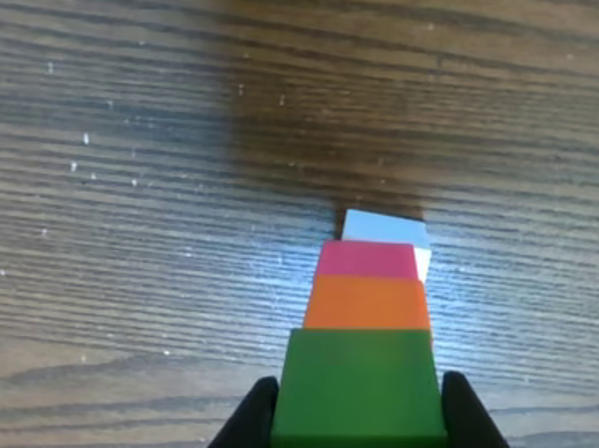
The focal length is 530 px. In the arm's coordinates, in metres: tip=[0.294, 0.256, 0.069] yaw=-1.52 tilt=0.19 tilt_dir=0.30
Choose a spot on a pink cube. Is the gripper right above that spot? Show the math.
Pink cube: at (374, 258)
Going straight down, the gripper lands at: (348, 410)
Offset right in the image: about 0.004 m
Offset up in the image: about 0.016 m
Image right, in the arm's axes = (cos(yaw), sin(yaw)) = (cos(-1.52), sin(-1.52)) = (0.051, -0.999)
Image up, in the arm's axes = (-sin(yaw), cos(yaw)) = (0.999, 0.051)
Move = offset right * image right + offset up * image up = 0.004 * (0.051, -0.999) + 0.016 * (0.999, 0.051) = (0.016, -0.003) m
Goal = tip + move = (0.294, 0.256) + (0.016, -0.003) = (0.310, 0.253) m
Distance to move = sqrt(0.016^2 + (-0.003)^2) = 0.016 m
Lined up (within 0.02 m)? 0.016 < 0.02, so yes
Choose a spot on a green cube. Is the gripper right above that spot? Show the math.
Green cube: at (361, 447)
Going straight down, the gripper lands at: (348, 410)
Offset right in the image: about 0.003 m
Offset up in the image: about 0.007 m, after correcting for the viewing angle (in raw pixels, the point is below the landing spot)
Image right, in the arm's axes = (cos(yaw), sin(yaw)) = (cos(-1.52), sin(-1.52)) = (0.051, -0.999)
Image up, in the arm's axes = (-sin(yaw), cos(yaw)) = (0.999, 0.051)
Move = offset right * image right + offset up * image up = 0.003 * (0.051, -0.999) + 0.007 * (0.999, 0.051) = (0.007, -0.003) m
Goal = tip + move = (0.294, 0.256) + (0.007, -0.003) = (0.301, 0.253) m
Distance to move = sqrt(0.007^2 + (-0.003)^2) = 0.008 m
Lined up (within 0.02 m)? 0.008 < 0.02, so yes
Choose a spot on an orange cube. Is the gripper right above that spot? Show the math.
Orange cube: at (369, 302)
Going straight down, the gripper lands at: (348, 410)
Offset right in the image: about 0.004 m
Offset up in the image: about 0.014 m
Image right, in the arm's axes = (cos(yaw), sin(yaw)) = (cos(-1.52), sin(-1.52)) = (0.051, -0.999)
Image up, in the arm's axes = (-sin(yaw), cos(yaw)) = (0.999, 0.051)
Move = offset right * image right + offset up * image up = 0.004 * (0.051, -0.999) + 0.014 * (0.999, 0.051) = (0.014, -0.003) m
Goal = tip + move = (0.294, 0.256) + (0.014, -0.003) = (0.308, 0.253) m
Distance to move = sqrt(0.014^2 + (-0.003)^2) = 0.014 m
Lined up (within 0.02 m)? 0.014 < 0.02, so yes
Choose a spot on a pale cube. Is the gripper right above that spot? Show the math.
Pale cube: at (383, 228)
Going straight down, the gripper lands at: (348, 410)
Offset right in the image: about 0.007 m
Offset up in the image: about 0.014 m
Image right, in the arm's axes = (cos(yaw), sin(yaw)) = (cos(-1.52), sin(-1.52)) = (0.051, -0.999)
Image up, in the arm's axes = (-sin(yaw), cos(yaw)) = (0.999, 0.051)
Move = offset right * image right + offset up * image up = 0.007 * (0.051, -0.999) + 0.014 * (0.999, 0.051) = (0.014, -0.006) m
Goal = tip + move = (0.294, 0.256) + (0.014, -0.006) = (0.308, 0.250) m
Distance to move = sqrt(0.014^2 + (-0.006)^2) = 0.015 m
Lined up (within 0.02 m)? 0.015 < 0.02, so yes
